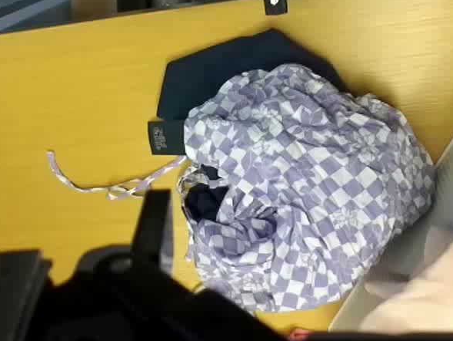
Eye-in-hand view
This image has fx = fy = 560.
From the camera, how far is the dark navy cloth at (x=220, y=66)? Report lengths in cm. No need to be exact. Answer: I'd estimate 60 centimetres.
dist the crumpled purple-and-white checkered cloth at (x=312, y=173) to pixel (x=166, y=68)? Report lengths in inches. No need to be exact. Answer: My estimate is 8 inches.
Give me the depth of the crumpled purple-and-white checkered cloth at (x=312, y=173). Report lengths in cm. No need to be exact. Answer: It's roughly 54 centimetres from the lens.
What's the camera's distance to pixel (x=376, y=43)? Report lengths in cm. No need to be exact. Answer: Roughly 58 centimetres.
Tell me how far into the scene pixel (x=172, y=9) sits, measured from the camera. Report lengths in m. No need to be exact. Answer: Close to 0.59 metres.
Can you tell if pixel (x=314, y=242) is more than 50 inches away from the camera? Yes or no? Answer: no
